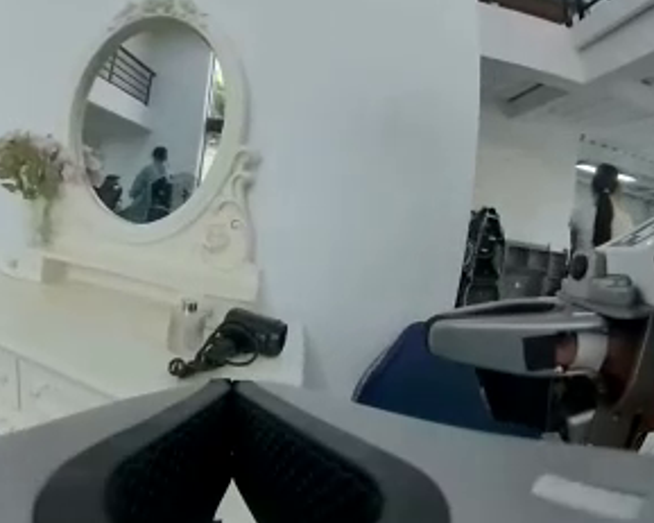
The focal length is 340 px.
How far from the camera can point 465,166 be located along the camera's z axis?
0.89 meters

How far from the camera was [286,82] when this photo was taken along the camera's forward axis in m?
0.81

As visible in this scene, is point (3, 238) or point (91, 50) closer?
point (91, 50)

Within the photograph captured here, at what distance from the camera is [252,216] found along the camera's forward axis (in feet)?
2.78

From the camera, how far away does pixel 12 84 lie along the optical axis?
0.70 m

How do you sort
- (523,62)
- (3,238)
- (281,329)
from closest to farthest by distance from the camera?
(281,329) < (3,238) < (523,62)

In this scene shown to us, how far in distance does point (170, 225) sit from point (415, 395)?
72.3cm

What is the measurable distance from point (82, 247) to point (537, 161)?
13.177ft

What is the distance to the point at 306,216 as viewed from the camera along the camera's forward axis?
0.86 meters

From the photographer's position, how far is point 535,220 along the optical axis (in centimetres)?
347.3

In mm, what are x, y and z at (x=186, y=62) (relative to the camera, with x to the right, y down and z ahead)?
(-353, -538, 763)

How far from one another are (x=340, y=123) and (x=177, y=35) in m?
0.51

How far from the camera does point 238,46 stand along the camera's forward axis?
2.541 ft

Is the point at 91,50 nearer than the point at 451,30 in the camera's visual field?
Yes

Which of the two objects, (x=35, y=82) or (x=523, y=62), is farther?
(x=523, y=62)

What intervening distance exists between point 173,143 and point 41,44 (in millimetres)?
613

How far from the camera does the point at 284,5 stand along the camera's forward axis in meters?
0.77

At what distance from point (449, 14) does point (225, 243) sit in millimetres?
881

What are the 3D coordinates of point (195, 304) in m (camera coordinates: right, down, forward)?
(-0.233, 0.082, 0.585)

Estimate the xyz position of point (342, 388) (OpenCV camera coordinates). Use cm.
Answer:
(5.2, 34.7, 94.1)

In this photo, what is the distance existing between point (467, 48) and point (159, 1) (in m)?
0.85

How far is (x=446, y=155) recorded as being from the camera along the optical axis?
88.3 cm

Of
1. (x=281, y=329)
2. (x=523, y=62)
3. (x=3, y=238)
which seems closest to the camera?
(x=281, y=329)
